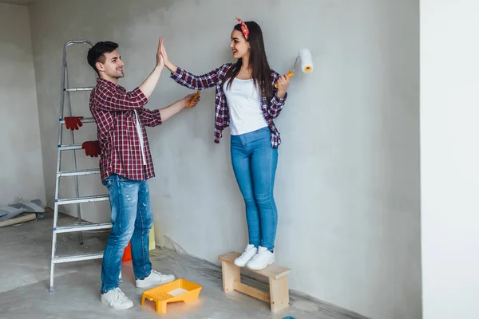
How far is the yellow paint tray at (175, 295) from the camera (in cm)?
307.2
